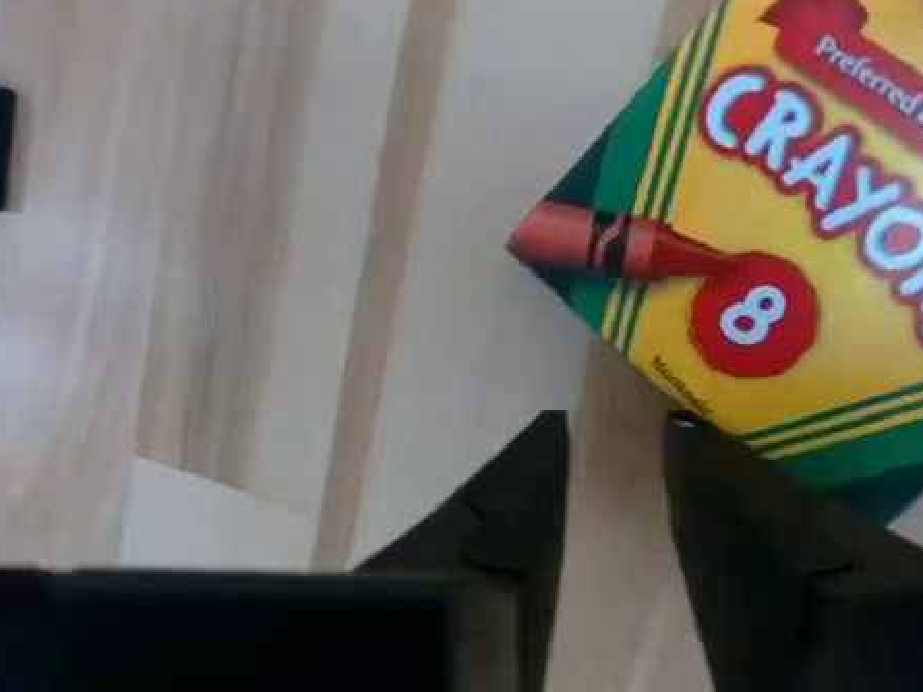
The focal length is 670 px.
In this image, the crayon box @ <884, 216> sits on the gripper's right.
